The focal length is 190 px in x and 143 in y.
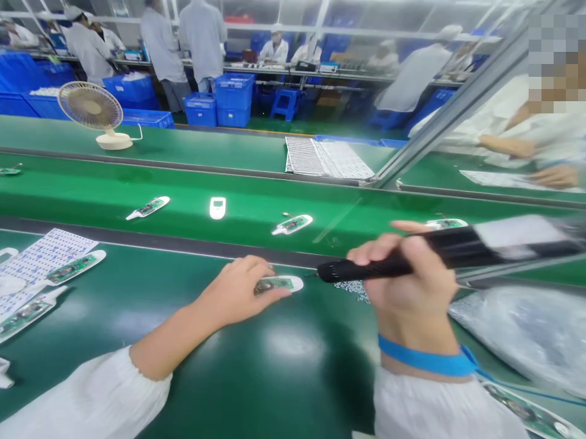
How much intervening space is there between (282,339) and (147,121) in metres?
2.38

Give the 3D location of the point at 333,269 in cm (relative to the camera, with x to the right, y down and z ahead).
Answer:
(4.8, 8.6, 26.7)

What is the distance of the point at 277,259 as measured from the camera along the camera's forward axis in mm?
413

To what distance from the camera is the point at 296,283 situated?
0.34 m

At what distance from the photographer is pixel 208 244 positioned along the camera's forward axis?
0.36 meters

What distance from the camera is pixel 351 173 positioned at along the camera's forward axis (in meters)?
0.68

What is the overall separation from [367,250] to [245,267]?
163mm

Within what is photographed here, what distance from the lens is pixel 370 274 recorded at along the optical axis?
0.25 m

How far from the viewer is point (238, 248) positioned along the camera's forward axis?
378 mm

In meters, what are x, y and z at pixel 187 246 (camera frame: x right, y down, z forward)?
(-0.210, 0.072, 0.340)

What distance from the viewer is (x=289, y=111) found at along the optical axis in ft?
10.31

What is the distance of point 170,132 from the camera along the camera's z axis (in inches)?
64.27

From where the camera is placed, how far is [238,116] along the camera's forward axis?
2625 millimetres

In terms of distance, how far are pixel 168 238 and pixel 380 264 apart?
361mm

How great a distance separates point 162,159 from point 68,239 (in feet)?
1.64

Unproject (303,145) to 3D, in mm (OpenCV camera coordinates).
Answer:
(36, -380, 763)
